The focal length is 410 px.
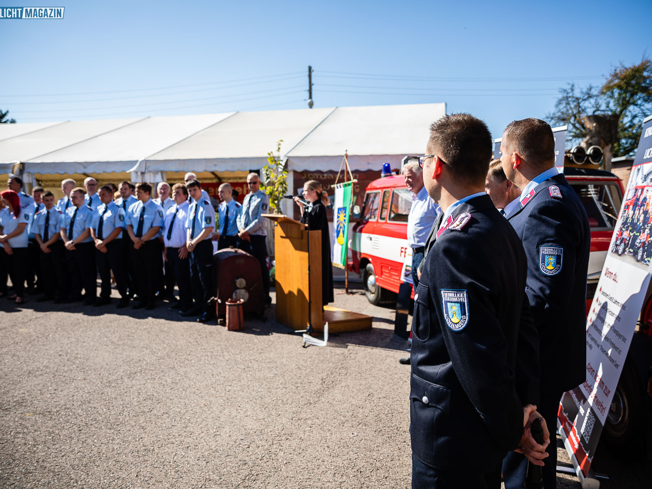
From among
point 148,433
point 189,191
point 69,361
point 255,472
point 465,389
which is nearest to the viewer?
point 465,389

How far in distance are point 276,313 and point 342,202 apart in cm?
297

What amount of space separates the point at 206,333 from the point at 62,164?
879cm

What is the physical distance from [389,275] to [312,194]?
1.99 meters

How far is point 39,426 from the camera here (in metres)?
3.53

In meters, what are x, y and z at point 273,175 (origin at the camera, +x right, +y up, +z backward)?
(-0.95, 1.27, -7.62)

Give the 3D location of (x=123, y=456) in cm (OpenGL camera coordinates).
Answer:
(-148, -155, -306)

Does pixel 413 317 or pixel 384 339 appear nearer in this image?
pixel 413 317

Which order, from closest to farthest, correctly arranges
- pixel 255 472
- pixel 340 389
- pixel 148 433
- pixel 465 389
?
pixel 465 389 < pixel 255 472 < pixel 148 433 < pixel 340 389

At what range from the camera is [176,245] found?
6.98m

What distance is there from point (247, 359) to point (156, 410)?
1.36m

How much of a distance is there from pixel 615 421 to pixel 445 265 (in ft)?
8.49

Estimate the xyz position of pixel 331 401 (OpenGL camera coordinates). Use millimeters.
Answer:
(53, -1465, -3873)

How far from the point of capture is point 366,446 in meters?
3.13

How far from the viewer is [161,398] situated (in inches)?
157

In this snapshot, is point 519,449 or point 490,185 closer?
point 519,449

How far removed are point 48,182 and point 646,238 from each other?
62.4 feet

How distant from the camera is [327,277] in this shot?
6142 millimetres

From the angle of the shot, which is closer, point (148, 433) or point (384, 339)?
point (148, 433)

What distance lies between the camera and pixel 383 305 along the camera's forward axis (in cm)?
770

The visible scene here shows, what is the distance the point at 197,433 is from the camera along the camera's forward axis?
3.35 metres

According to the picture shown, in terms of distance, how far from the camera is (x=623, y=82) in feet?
98.6

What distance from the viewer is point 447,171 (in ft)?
4.81
